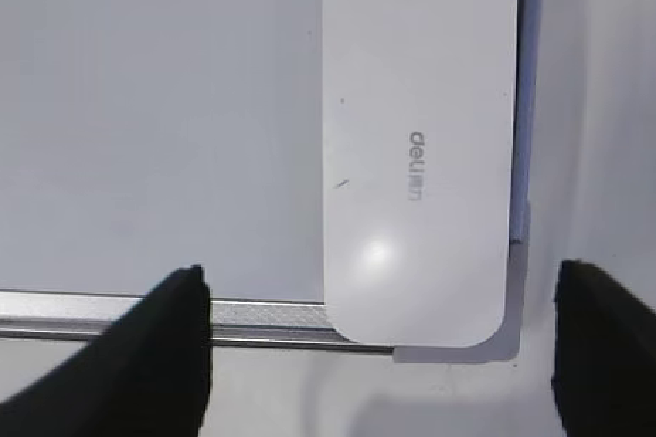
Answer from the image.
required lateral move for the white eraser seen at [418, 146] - Right.
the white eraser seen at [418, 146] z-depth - 22.2 centimetres.
